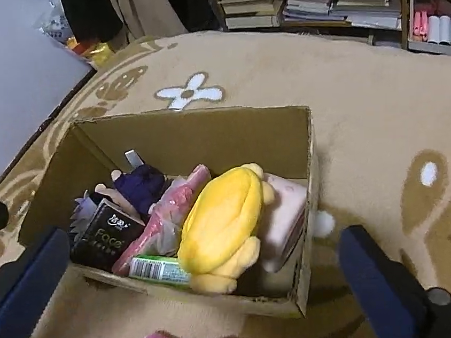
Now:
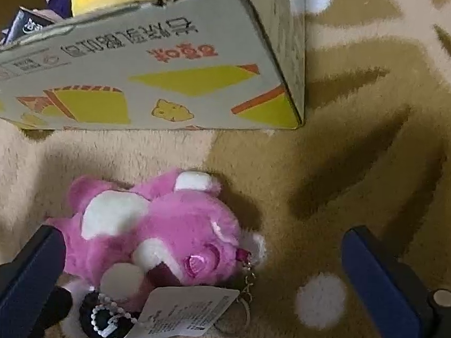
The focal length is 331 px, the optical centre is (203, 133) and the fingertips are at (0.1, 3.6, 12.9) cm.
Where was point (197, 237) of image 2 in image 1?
out of view
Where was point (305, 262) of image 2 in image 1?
out of view
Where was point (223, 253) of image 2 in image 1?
out of view
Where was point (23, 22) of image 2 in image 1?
[107, 215]
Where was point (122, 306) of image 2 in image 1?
out of view
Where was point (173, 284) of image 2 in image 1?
out of view
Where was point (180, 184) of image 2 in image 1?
out of view
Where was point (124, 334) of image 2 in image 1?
out of view
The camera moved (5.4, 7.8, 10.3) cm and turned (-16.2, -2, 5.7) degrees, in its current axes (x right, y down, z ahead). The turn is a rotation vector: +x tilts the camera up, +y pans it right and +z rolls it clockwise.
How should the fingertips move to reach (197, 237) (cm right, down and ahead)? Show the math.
In image 1: out of view, so can't triangulate
Depth by eye ≈ 12.8 cm
Right of the camera ≈ -0.2 cm
Down from the camera ≈ 4.2 cm
From the fingertips = (right, down, depth) - fingertips = (-0.2, 4.2, 12.8) - (0.1, 3.6, 12.9) = (-0.3, 0.6, -0.1) cm
Between the fingers? yes
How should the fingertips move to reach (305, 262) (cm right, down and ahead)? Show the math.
In image 1: out of view, so can't triangulate
Depth by eye ≈ 14.3 cm
Right of the camera ≈ 4.8 cm
Down from the camera ≈ 6.1 cm
From the fingertips = (right, down, depth) - fingertips = (4.8, 6.1, 14.3) - (0.1, 3.6, 12.9) = (4.7, 2.5, 1.4) cm
Between the fingers? no
